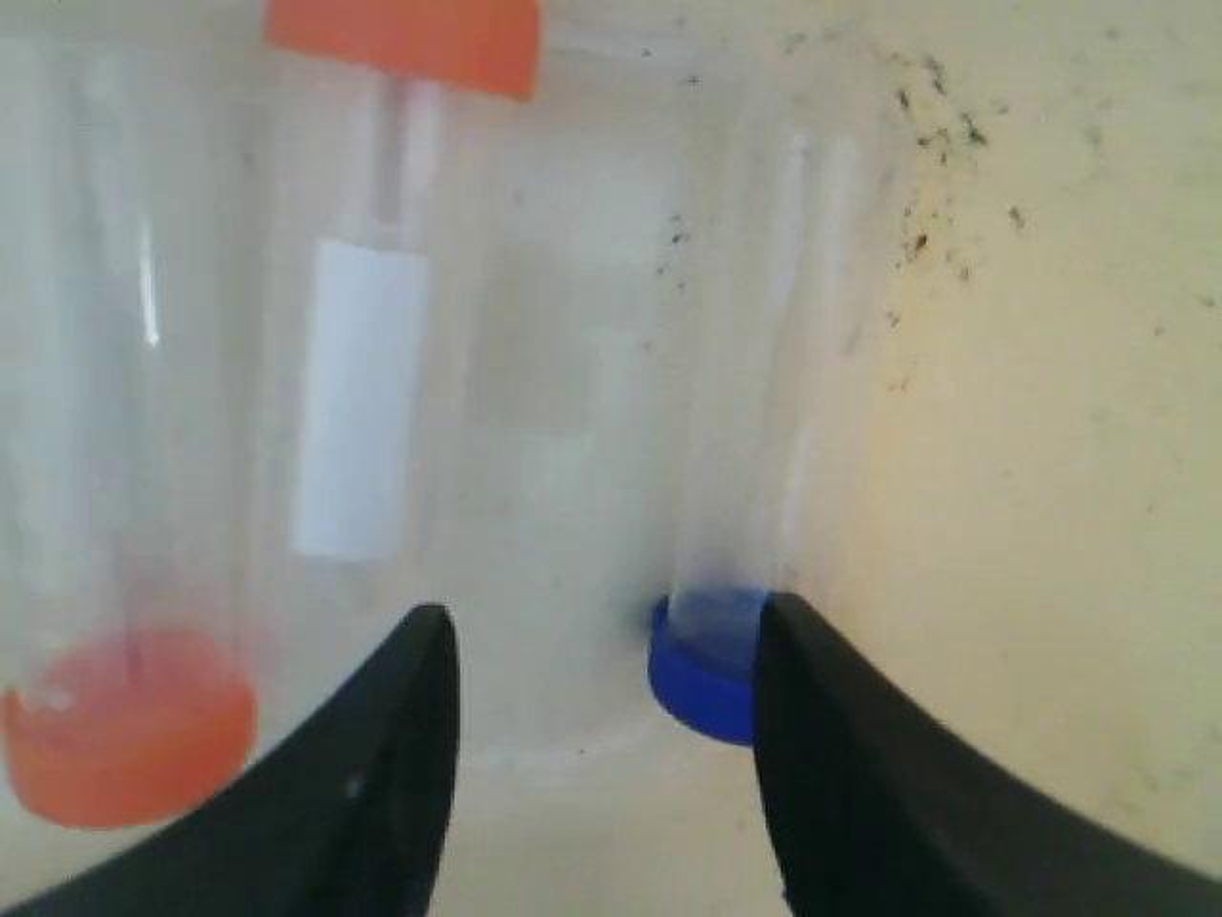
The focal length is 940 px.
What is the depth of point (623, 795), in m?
0.188
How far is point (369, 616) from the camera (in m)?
0.159
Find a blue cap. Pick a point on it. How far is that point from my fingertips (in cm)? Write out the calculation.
Where the fingertips would meet: pixel (603, 668), depth ≈ 12.0 cm
Blue cap: pixel (703, 667), depth ≈ 15.8 cm
Ahead = object depth - fingertip depth = 15.8 - 12.0 = 3.8 cm
Right of the fingertips ≈ 1.7 cm
Down from the fingertips ≈ 1.0 cm
Distance = √(ahead² + right² + down²) = √(3.8² + 1.7² + 1.0²) = 4.3 cm
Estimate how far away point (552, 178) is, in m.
0.142
